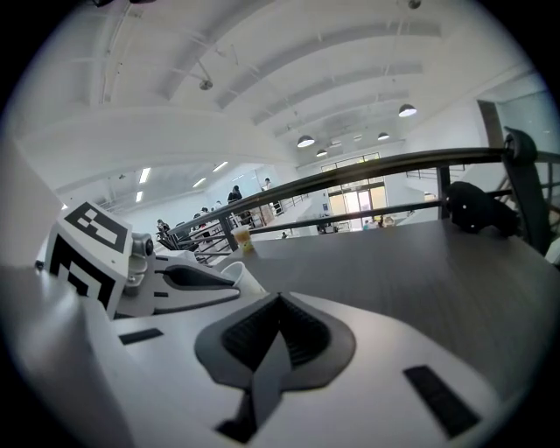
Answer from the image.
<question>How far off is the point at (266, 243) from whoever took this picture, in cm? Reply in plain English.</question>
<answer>The camera sees the point at (266, 243) at a depth of 71.4 centimetres.</answer>
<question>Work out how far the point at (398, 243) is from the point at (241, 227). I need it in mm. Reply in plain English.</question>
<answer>The point at (241, 227) lies at a distance from the point at (398, 243) of about 667 millimetres.</answer>
